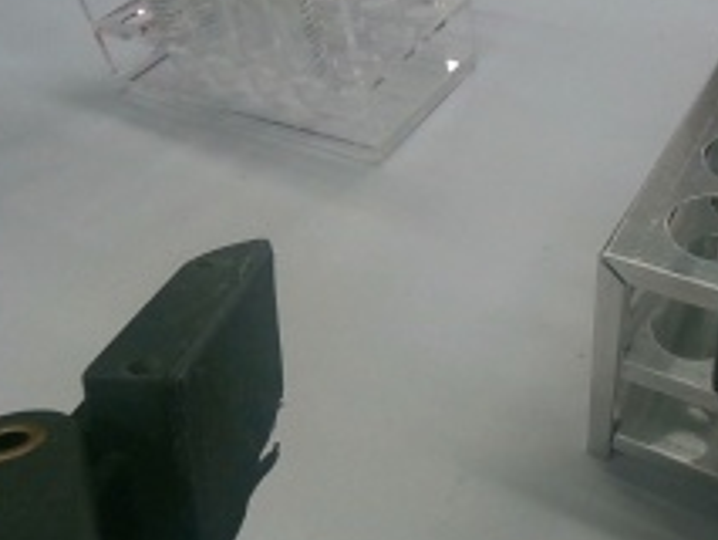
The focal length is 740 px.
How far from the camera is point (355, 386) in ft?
0.72

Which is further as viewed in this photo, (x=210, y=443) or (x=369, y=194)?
(x=369, y=194)

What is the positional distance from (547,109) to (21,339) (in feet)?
0.70

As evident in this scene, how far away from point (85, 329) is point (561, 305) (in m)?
0.16

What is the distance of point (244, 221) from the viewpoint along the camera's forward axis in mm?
283

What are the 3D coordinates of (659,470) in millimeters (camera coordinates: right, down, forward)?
(78, 52, 180)

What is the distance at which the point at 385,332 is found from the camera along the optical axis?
0.760 feet

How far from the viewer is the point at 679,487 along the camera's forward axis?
17.6 cm

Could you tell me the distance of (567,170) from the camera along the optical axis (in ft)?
0.89

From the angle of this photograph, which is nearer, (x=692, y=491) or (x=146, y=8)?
(x=692, y=491)

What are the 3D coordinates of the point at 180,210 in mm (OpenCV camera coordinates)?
(-68, -23, 295)

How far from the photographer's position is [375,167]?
293 mm

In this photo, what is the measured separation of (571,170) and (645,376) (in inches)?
5.24

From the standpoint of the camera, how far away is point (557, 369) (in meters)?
0.21

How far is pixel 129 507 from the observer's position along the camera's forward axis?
7.5 centimetres

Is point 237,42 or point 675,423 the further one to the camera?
point 237,42

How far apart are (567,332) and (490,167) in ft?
0.29
